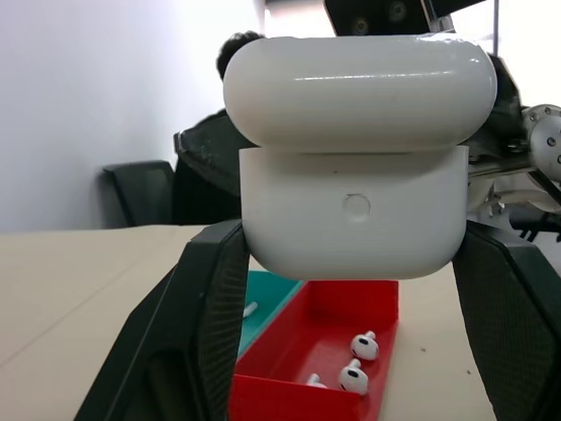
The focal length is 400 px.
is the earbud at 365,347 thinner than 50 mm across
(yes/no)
Yes.
